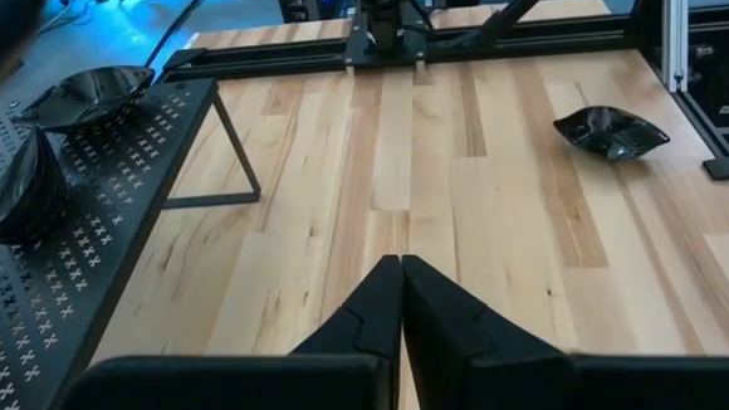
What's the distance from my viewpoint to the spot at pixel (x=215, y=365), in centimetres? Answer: Approximately 3.5 centimetres.
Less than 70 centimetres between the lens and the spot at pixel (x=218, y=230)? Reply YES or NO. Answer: YES
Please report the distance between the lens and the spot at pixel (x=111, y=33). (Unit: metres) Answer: 3.149 metres, roughly.
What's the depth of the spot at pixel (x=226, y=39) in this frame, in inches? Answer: About 30.7 inches from the camera.
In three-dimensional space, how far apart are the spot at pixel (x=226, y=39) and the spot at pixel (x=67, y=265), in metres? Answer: It comes to 0.652 metres.
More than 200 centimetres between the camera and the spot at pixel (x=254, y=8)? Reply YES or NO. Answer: YES
